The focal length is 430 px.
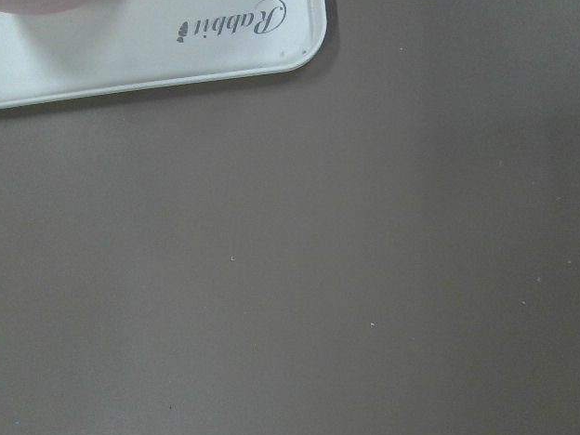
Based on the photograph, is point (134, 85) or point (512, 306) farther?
point (134, 85)

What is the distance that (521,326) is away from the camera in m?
0.313

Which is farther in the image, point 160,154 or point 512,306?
point 160,154

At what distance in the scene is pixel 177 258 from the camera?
340 mm

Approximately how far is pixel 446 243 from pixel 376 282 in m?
0.059

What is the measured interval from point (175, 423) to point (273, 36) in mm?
309

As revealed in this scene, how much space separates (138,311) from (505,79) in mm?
333

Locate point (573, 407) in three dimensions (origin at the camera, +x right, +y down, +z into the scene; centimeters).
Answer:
(20.3, 13.6, 30.6)

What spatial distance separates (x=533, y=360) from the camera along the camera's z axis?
0.311m

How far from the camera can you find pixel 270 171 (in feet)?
1.108

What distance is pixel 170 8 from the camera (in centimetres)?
34.6

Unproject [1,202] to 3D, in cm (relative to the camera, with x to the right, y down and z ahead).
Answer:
(-23.9, -1.3, 35.6)

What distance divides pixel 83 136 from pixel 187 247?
12.7 cm

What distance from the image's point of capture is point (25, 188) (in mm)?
355

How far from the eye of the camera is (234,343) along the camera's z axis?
1.087 ft

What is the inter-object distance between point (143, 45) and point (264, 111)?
0.365 feet

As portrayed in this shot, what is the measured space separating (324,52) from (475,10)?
11.9 cm

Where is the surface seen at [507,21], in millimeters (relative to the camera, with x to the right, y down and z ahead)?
(165, -149, 329)

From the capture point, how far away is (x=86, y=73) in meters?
0.349

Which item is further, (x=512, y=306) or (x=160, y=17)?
(x=160, y=17)

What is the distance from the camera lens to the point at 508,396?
1.019 feet
